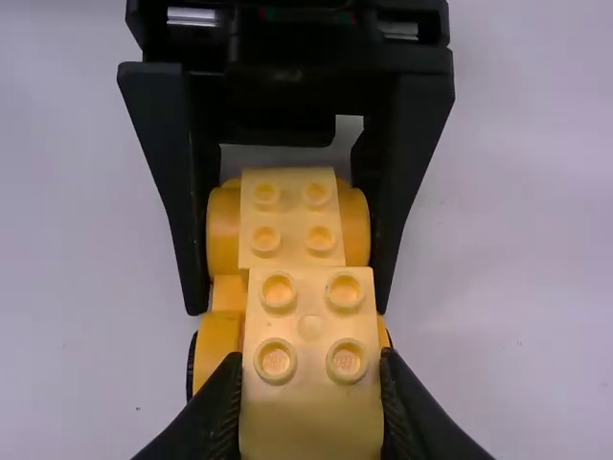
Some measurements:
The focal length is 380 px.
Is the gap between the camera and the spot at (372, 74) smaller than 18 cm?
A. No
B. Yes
B. Yes
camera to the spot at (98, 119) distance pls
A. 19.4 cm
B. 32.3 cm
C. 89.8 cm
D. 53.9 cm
A. 19.4 cm
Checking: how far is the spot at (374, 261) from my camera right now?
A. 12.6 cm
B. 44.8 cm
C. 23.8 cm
A. 12.6 cm
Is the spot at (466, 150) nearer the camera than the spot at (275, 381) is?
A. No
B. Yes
A. No
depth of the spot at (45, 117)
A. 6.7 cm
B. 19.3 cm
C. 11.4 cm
B. 19.3 cm
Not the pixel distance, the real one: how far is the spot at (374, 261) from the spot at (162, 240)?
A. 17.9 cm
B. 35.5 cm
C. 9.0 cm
C. 9.0 cm
